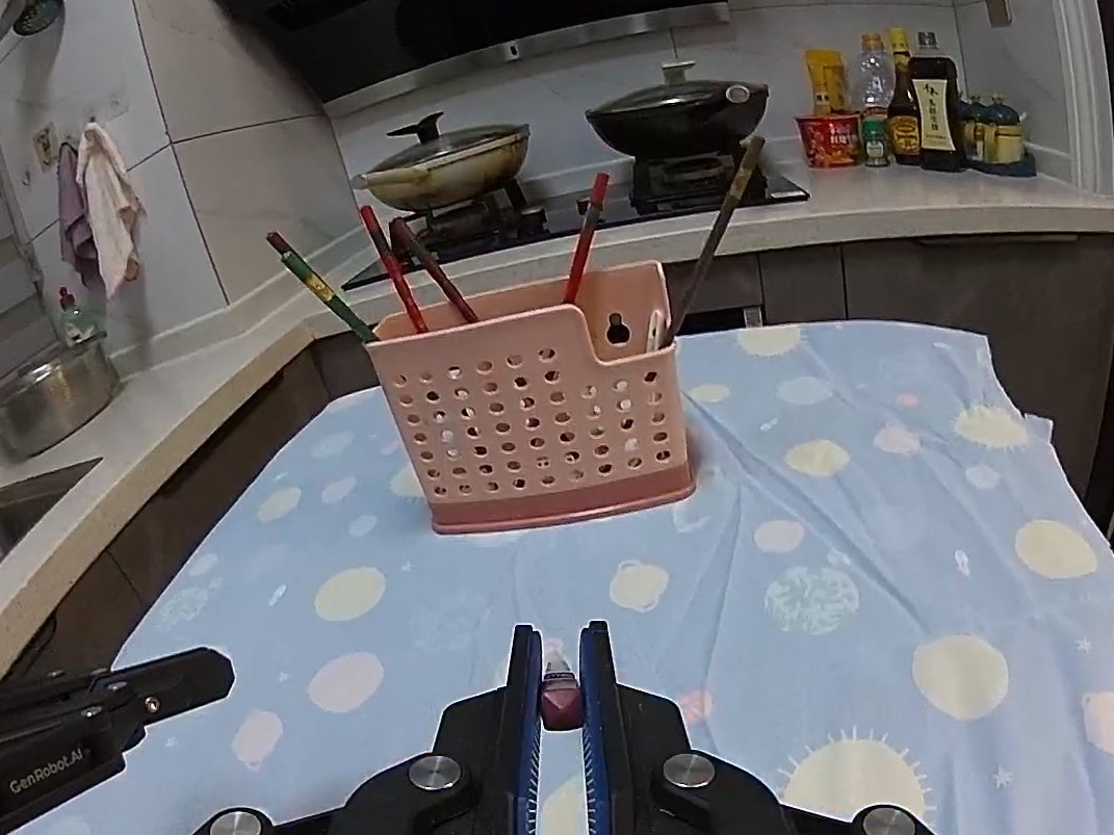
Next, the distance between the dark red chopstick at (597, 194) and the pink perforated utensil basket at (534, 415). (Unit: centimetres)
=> Best guess: 14.4 cm.
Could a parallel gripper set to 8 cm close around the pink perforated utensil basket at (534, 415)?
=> nope
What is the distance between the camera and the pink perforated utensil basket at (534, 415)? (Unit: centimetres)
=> The depth is 38.8 cm.
